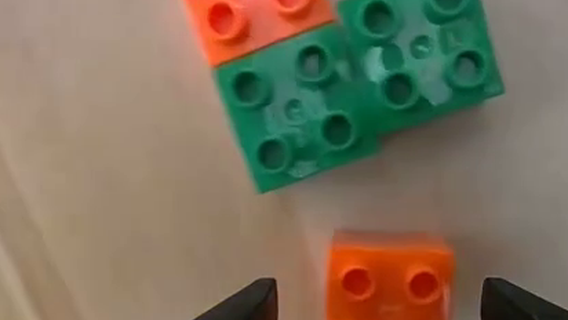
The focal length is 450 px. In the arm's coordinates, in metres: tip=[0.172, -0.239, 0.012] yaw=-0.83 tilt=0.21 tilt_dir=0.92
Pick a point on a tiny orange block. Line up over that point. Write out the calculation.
Tiny orange block: pixel (390, 300)
Spot straight below the gripper: (384, 298)
Error right in the image ~ 0.001 m
Error up in the image ~ 0.000 m
Image right, in the arm's axes = (cos(yaw), sin(yaw)) = (cos(-0.83), sin(-0.83)) = (0.675, -0.738)
Image up, in the arm's axes = (-sin(yaw), cos(yaw)) = (0.738, 0.675)
Move = error right * image right + error up * image up = 0.001 * (0.675, -0.738) + 0.000 * (0.738, 0.675) = (0.001, -0.001) m
New position = tip + move = (0.172, -0.239) + (0.001, -0.001) = (0.173, -0.240) m
Distance to move = sqrt(0.001**2 + (-0.001)**2) = 0.001 m
Lined up before the move (within 0.02 m)? 0.001 < 0.02, so yes
